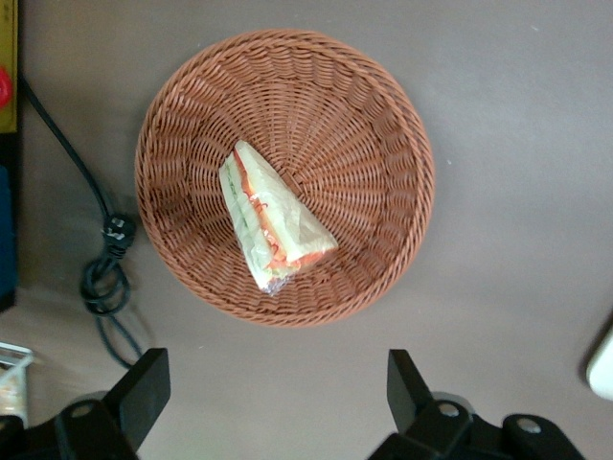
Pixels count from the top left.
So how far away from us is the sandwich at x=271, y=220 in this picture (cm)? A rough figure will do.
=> around 32 centimeters
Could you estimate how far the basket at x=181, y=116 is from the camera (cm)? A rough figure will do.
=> around 37 centimeters
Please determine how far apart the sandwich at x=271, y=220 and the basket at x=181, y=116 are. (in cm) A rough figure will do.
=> around 15 centimeters
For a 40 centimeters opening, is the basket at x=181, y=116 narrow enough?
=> yes
